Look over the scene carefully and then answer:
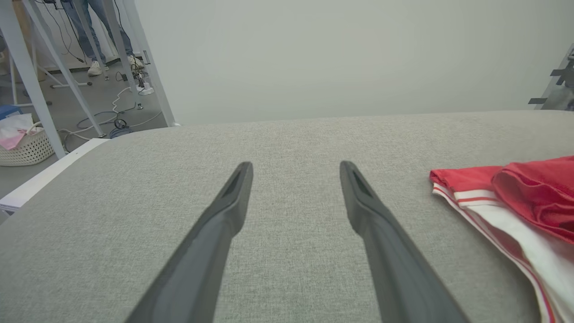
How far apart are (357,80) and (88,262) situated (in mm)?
649

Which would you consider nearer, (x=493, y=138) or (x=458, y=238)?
(x=458, y=238)

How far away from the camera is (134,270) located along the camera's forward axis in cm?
18.5

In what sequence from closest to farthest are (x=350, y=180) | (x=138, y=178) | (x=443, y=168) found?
(x=350, y=180) < (x=443, y=168) < (x=138, y=178)

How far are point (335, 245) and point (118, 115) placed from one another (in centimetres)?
164.9

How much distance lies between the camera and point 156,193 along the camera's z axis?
0.259m

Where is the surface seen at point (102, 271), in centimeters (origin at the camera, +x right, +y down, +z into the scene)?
(-16.4, 10.5, 18.5)

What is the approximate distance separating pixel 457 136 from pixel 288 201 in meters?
0.295

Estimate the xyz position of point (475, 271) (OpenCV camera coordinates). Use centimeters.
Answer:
(15.4, 9.7, 17.0)

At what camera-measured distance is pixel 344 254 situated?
189mm

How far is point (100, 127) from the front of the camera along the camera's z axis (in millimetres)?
1148

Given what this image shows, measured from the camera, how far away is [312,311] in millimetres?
157

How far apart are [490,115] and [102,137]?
62.09 inches

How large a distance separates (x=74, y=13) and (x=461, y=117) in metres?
2.717

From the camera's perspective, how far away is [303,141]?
33.7cm

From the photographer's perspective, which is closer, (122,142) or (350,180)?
(350,180)

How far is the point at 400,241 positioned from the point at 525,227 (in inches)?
7.89

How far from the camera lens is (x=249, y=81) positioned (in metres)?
0.611

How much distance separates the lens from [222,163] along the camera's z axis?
11.82 inches

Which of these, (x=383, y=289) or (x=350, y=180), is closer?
(x=383, y=289)

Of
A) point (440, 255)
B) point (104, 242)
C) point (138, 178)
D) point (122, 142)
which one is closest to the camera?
point (440, 255)

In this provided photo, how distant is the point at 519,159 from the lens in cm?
27.9

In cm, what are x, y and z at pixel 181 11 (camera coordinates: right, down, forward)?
(-25.1, -33.8, 50.7)
